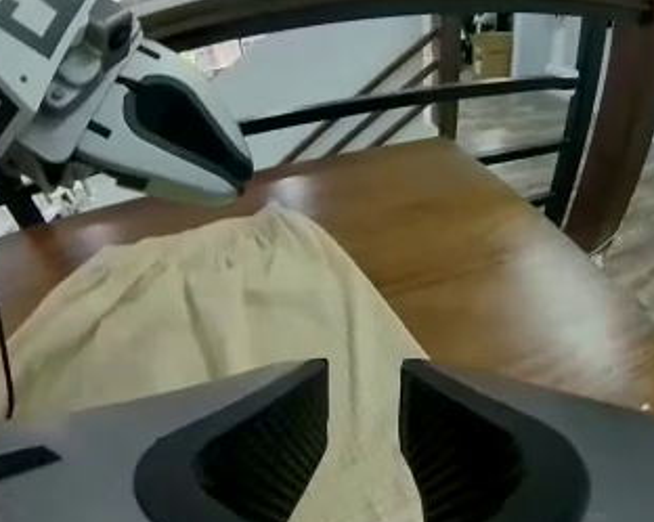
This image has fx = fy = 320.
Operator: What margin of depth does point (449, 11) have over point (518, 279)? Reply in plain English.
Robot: It's 167 mm farther away.
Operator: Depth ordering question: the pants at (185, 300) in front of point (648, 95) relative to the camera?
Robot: yes
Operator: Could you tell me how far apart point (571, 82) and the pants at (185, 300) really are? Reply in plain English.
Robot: They're about 873 mm apart.
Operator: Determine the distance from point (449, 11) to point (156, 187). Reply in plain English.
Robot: roughly 569 mm
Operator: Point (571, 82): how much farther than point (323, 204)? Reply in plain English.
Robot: 133 mm more distance.
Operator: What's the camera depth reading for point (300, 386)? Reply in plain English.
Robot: The camera is 99 mm from point (300, 386).
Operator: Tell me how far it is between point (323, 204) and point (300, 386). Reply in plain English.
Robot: Somewhere around 326 mm.
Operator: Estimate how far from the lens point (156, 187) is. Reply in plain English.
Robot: It's roughly 169 mm from the lens.
